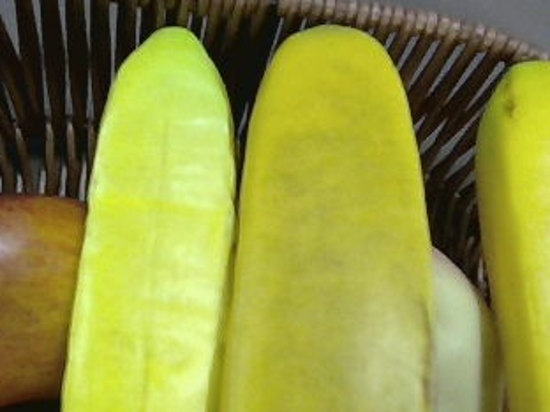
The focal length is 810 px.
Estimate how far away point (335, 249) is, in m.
0.150
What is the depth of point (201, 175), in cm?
17.2
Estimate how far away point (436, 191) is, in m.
0.255
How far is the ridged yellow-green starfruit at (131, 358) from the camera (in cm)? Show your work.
Physical size ≈ 2.9 cm
Edge pixels: (68, 355), (214, 364)
Size in pixels = √((214 − 68)² + (364 − 355)²) = 146 px
Depth = focal length × physical size / size in pixels = 810 × 2.9 / 146 = 16.1 cm
